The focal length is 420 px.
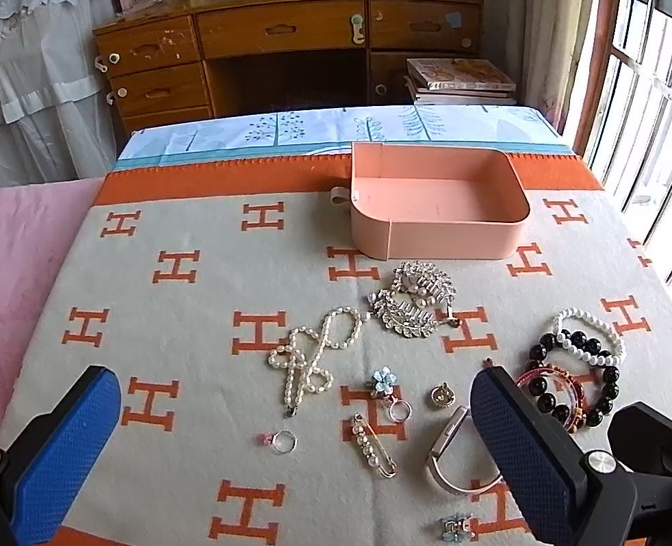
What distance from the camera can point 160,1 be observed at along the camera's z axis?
3.728ft

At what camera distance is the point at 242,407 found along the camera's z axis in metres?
0.302

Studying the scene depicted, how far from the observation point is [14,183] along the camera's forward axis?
1234 millimetres

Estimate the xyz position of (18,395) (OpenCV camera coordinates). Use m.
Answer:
(-0.289, 0.119, 0.296)

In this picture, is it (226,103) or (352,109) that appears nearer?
(352,109)

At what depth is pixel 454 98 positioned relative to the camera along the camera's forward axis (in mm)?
928

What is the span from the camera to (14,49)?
913 mm

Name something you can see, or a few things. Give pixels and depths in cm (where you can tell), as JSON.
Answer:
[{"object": "empty pink tray", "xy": [437, 233], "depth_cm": 37.2}, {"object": "small ring", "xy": [281, 441]}, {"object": "flower ring", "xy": [384, 383]}, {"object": "orange-and-cream blanket", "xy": [185, 334], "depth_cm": 34.7}, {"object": "pearl pin", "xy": [372, 446], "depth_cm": 28.1}, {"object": "wooden desk", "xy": [287, 55]}]

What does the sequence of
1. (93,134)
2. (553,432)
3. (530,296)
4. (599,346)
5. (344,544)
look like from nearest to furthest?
1. (553,432)
2. (344,544)
3. (599,346)
4. (530,296)
5. (93,134)

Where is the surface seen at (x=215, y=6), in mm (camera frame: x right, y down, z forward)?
(-327, -758, 986)

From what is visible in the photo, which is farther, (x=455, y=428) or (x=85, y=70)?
(x=85, y=70)

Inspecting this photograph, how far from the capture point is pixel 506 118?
58.7 centimetres

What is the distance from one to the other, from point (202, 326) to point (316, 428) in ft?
0.449

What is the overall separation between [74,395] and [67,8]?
1473 millimetres

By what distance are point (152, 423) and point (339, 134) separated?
43.3 centimetres

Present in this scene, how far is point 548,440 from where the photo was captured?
0.260 ft

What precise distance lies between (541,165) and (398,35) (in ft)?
2.577

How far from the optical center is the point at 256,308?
36.5cm
